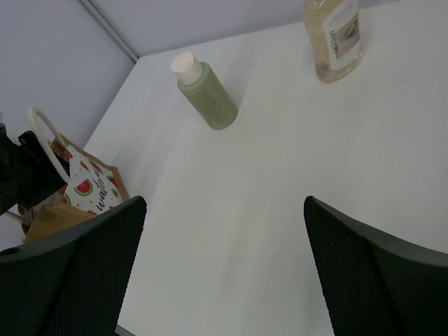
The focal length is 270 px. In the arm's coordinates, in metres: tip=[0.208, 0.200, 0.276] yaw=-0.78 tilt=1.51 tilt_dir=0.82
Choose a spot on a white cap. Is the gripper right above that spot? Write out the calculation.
White cap: at (187, 68)
Spot straight below the gripper: (327, 290)
Offset right in the image ≈ -0.125 m
Offset up in the image ≈ 0.332 m
Image right, in the arm's axes = (cos(yaw), sin(yaw)) = (cos(-0.78), sin(-0.78)) = (0.711, -0.703)
Image up, in the arm's axes = (-sin(yaw), cos(yaw)) = (0.703, 0.711)
Move = offset right * image right + offset up * image up = -0.125 * (0.711, -0.703) + 0.332 * (0.703, 0.711) = (0.145, 0.324) m
Target = tip + move = (0.208, 0.200) + (0.145, 0.324) = (0.353, 0.524) m
Distance to move = sqrt(0.145^2 + 0.324^2) = 0.355 m
Lined up (within 0.02 m)? 0.355 >= 0.02, so no
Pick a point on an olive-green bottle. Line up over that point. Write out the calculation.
Olive-green bottle: at (198, 82)
Spot straight below the gripper: (327, 290)
Offset right in the image ≈ -0.123 m
Offset up in the image ≈ 0.327 m
Image right, in the arm's axes = (cos(yaw), sin(yaw)) = (cos(-0.78), sin(-0.78)) = (0.711, -0.703)
Image up, in the arm's axes = (-sin(yaw), cos(yaw)) = (0.703, 0.711)
Move = offset right * image right + offset up * image up = -0.123 * (0.711, -0.703) + 0.327 * (0.703, 0.711) = (0.142, 0.319) m
Target = tip + move = (0.208, 0.200) + (0.142, 0.319) = (0.350, 0.519) m
Distance to move = sqrt(0.142^2 + 0.319^2) = 0.349 m
Lined up to begin with (within 0.02 m)? 0.349 >= 0.02, so no
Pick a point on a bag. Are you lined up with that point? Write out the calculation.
Bag: at (94, 189)
Spot straight below the gripper: (327, 290)
Offset right in the image ≈ -0.351 m
Offset up in the image ≈ 0.186 m
Image right, in the arm's axes = (cos(yaw), sin(yaw)) = (cos(-0.78), sin(-0.78)) = (0.711, -0.703)
Image up, in the arm's axes = (-sin(yaw), cos(yaw)) = (0.703, 0.711)
Move = offset right * image right + offset up * image up = -0.351 * (0.711, -0.703) + 0.186 * (0.703, 0.711) = (-0.119, 0.379) m
Target = tip + move = (0.208, 0.200) + (-0.119, 0.379) = (0.089, 0.579) m
Distance to move = sqrt((-0.119)^2 + 0.379^2) = 0.397 m
Lined up (within 0.02 m)? 0.397 >= 0.02, so no
